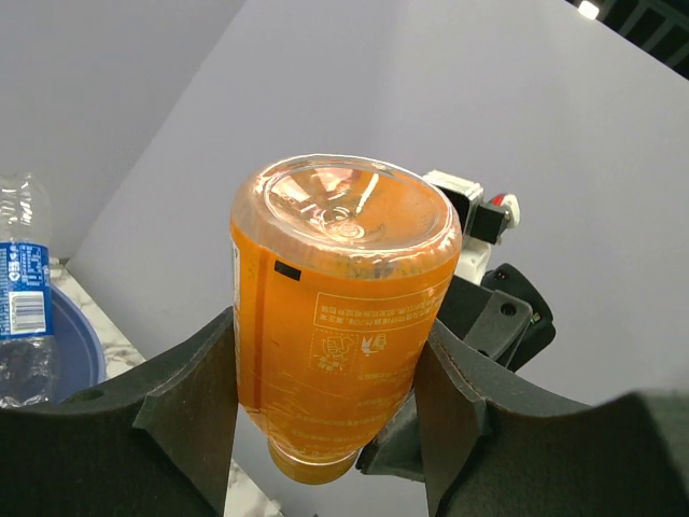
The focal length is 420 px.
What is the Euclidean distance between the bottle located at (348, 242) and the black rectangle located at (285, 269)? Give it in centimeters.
~1.5 cm.
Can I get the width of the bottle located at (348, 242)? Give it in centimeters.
~5.2 cm.
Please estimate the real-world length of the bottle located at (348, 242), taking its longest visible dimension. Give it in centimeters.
~10.9 cm.
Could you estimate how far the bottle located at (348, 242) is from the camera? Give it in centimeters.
~9.4 cm.
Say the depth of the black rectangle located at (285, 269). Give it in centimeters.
~9.1 cm.
